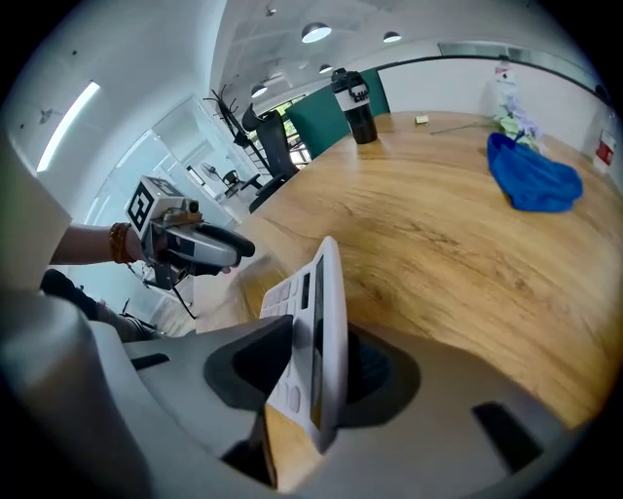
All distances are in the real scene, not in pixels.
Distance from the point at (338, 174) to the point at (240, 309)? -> about 12.8 inches
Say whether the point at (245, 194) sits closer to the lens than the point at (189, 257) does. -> no
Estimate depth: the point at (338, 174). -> about 12.2 inches
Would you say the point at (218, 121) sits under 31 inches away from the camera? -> no
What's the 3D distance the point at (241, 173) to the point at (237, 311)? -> about 163.0 inches
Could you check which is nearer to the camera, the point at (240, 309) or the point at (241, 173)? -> the point at (240, 309)
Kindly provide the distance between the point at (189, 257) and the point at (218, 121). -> about 129.3 inches
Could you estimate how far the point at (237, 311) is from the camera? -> about 8.1 inches
